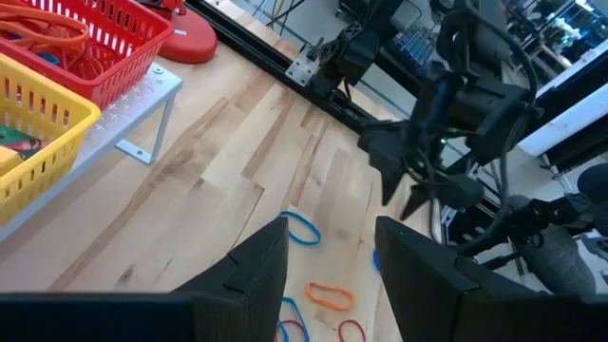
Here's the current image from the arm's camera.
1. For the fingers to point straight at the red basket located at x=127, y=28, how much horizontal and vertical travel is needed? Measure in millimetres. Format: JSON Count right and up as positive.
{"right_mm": -170, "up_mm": 85}
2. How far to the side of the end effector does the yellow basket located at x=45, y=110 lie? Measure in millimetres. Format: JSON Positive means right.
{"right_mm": -169}
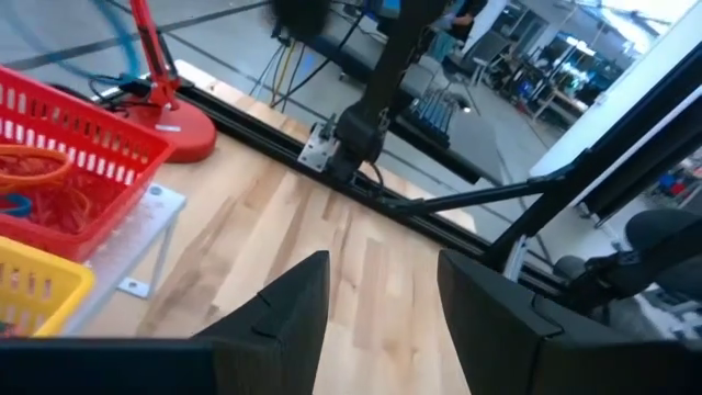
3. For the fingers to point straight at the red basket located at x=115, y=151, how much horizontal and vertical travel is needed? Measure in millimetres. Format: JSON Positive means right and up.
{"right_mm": -188, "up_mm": 0}
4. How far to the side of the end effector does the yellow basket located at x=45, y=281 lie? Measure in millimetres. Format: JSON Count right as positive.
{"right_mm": -157}
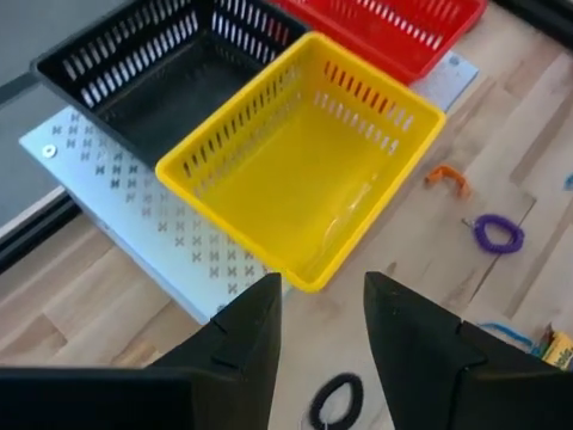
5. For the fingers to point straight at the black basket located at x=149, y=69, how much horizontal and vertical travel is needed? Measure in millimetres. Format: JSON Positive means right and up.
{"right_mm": -121, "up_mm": 62}
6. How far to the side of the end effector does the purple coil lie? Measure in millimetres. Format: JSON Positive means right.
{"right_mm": 219}
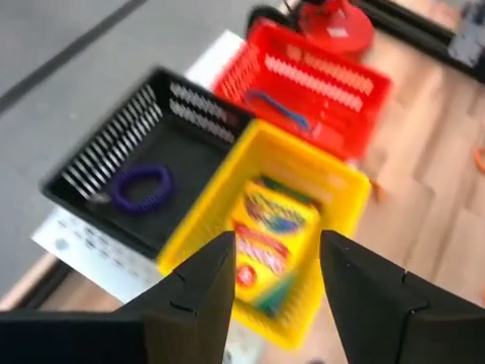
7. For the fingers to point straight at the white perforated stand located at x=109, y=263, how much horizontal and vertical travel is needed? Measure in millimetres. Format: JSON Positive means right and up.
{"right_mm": -131, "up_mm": -103}
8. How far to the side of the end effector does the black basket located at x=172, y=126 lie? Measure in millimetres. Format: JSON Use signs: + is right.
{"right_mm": -92}
